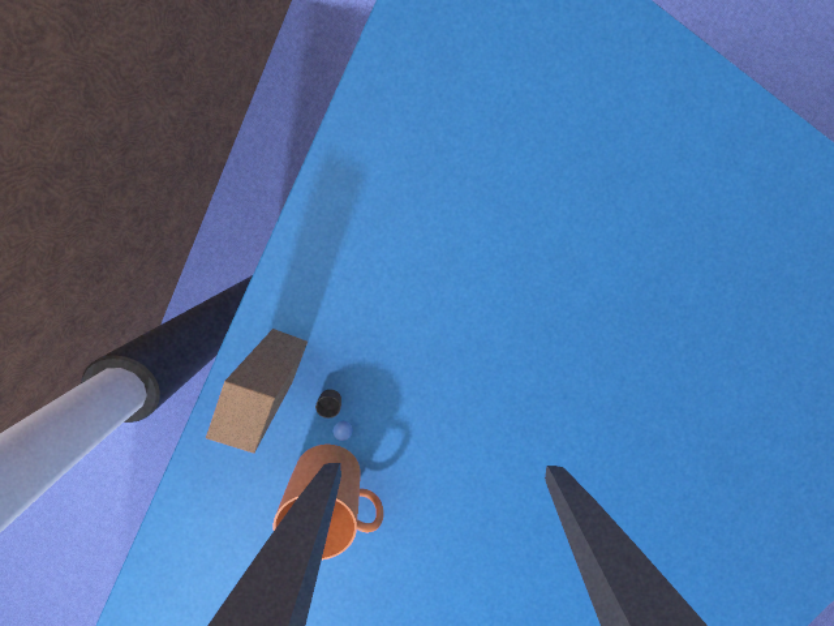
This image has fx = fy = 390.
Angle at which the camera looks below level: 74 degrees
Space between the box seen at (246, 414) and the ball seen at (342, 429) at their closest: 78 millimeters
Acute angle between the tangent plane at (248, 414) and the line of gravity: 90 degrees
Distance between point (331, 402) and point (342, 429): 38 millimeters
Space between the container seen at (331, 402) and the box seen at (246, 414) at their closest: 38 millimeters
